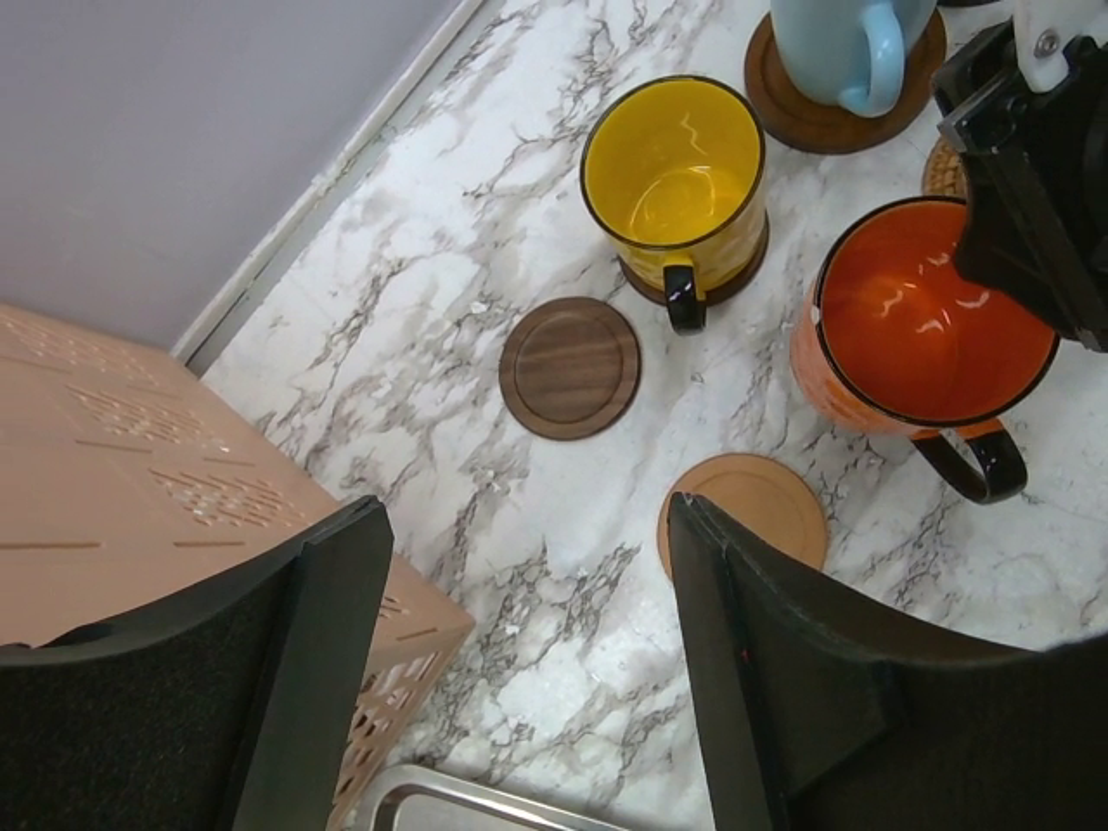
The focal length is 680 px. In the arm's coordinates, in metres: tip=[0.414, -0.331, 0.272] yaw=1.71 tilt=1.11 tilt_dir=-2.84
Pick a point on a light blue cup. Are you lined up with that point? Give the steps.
Light blue cup: at (843, 51)
Spot straight below the gripper: (681, 546)
Offset right in the image: about 0.100 m
Offset up in the image: about 0.234 m
Image right, in the arm's axes = (cos(yaw), sin(yaw)) = (cos(1.71), sin(1.71)) = (-0.139, 0.990)
Image up, in the arm's axes = (-sin(yaw), cos(yaw)) = (-0.990, -0.139)
Move = offset right * image right + offset up * image up = 0.100 * (-0.139, 0.990) + 0.234 * (-0.990, -0.139) = (-0.246, 0.066) m
Goal = tip + move = (0.414, -0.331) + (-0.246, 0.066) = (0.168, -0.265) m
Distance to move = sqrt((-0.246)^2 + 0.066^2) = 0.255 m
Lined up (within 0.02 m)? 0.255 >= 0.02, so no
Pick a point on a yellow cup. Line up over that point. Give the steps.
Yellow cup: at (676, 154)
Spot straight below the gripper: (681, 546)
Offset right in the image: about 0.012 m
Offset up in the image: about 0.217 m
Image right, in the arm's axes = (cos(yaw), sin(yaw)) = (cos(1.71), sin(1.71)) = (-0.139, 0.990)
Image up, in the arm's axes = (-sin(yaw), cos(yaw)) = (-0.990, -0.139)
Move = offset right * image right + offset up * image up = 0.012 * (-0.139, 0.990) + 0.217 * (-0.990, -0.139) = (-0.216, -0.018) m
Goal = tip + move = (0.414, -0.331) + (-0.216, -0.018) = (0.198, -0.349) m
Distance to move = sqrt((-0.216)^2 + (-0.018)^2) = 0.217 m
Lined up to begin with (within 0.02 m)? 0.217 >= 0.02, so no
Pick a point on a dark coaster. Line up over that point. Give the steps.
Dark coaster: at (572, 354)
Spot straight below the gripper: (681, 546)
Offset right in the image: about -0.060 m
Offset up in the image: about 0.118 m
Image right, in the arm's axes = (cos(yaw), sin(yaw)) = (cos(1.71), sin(1.71)) = (-0.139, 0.990)
Image up, in the arm's axes = (-sin(yaw), cos(yaw)) = (-0.990, -0.139)
Move = offset right * image right + offset up * image up = -0.060 * (-0.139, 0.990) + 0.118 * (-0.990, -0.139) = (-0.108, -0.076) m
Goal = tip + move = (0.414, -0.331) + (-0.108, -0.076) = (0.306, -0.407) m
Distance to move = sqrt((-0.108)^2 + (-0.076)^2) = 0.132 m
Lined up to begin with (within 0.02 m)? 0.132 >= 0.02, so no
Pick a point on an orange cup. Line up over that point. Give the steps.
Orange cup: at (909, 350)
Spot straight below the gripper: (681, 546)
Offset right in the image: about 0.118 m
Offset up in the image: about 0.087 m
Image right, in the arm's axes = (cos(yaw), sin(yaw)) = (cos(1.71), sin(1.71)) = (-0.139, 0.990)
Image up, in the arm's axes = (-sin(yaw), cos(yaw)) = (-0.990, -0.139)
Move = offset right * image right + offset up * image up = 0.118 * (-0.139, 0.990) + 0.087 * (-0.990, -0.139) = (-0.103, 0.105) m
Goal = tip + move = (0.414, -0.331) + (-0.103, 0.105) = (0.311, -0.226) m
Distance to move = sqrt((-0.103)^2 + 0.105^2) = 0.147 m
Lined up to begin with (within 0.02 m)? 0.147 >= 0.02, so no
